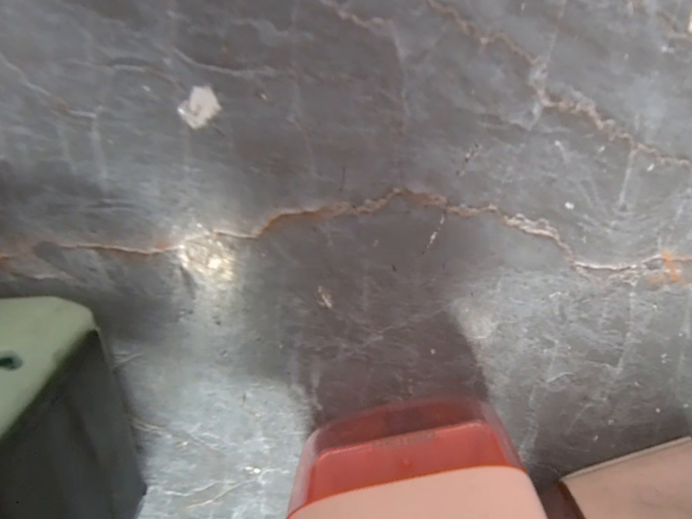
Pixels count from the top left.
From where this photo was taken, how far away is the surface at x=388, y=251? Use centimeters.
12 centimeters.
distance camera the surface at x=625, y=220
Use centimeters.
12 centimeters.
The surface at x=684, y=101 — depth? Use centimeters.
11 centimeters.
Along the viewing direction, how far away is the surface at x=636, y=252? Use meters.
0.12 meters.
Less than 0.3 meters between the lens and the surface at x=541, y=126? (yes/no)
Yes.
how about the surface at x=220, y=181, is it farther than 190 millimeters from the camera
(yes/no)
No.
